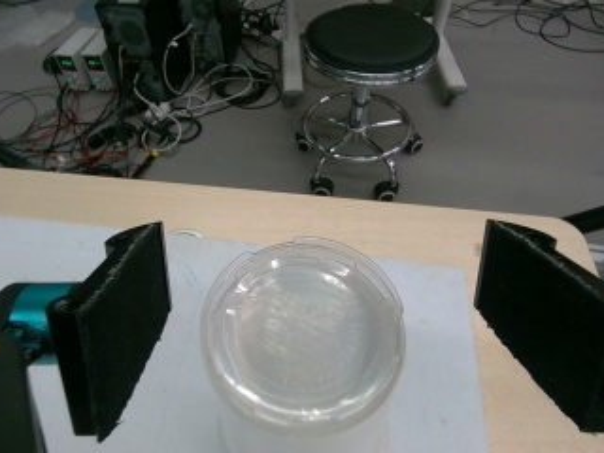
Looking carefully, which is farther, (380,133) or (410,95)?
(410,95)

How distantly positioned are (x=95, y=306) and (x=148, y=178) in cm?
129.9

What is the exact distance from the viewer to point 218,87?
1.563m

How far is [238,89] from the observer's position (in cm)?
155.2

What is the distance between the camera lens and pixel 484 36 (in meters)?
1.808

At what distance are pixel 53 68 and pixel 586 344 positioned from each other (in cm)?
196.2

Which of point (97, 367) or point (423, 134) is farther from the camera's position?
point (423, 134)

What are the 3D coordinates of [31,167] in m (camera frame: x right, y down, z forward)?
(-0.863, -0.190, 1.253)

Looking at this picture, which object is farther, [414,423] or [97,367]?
[414,423]

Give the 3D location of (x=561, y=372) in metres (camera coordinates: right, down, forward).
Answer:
(0.048, 0.027, 0.079)

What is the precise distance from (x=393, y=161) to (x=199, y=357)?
113.3 centimetres

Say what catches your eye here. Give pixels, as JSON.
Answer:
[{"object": "clear round lid", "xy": [304, 331]}]

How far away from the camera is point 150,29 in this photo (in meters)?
1.300

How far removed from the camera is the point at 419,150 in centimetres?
136.0

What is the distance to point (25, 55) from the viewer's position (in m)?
1.722

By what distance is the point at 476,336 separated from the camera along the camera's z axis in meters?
0.306

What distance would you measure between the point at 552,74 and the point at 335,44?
3.782 ft

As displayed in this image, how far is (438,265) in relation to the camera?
32.6 cm
